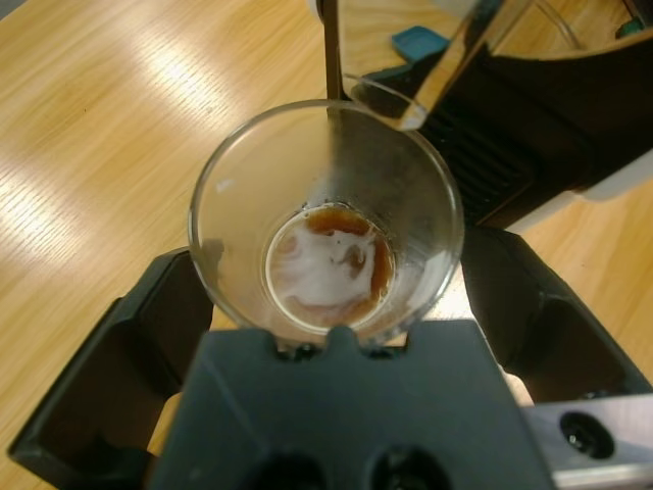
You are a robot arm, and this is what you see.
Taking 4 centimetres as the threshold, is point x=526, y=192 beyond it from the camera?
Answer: yes
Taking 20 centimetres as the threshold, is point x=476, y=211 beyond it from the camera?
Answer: no
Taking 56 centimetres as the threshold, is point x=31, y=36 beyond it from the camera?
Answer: no
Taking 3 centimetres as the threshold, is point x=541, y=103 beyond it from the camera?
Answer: yes
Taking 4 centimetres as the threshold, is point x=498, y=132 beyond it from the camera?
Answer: yes
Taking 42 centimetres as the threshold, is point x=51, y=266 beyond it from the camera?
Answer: no
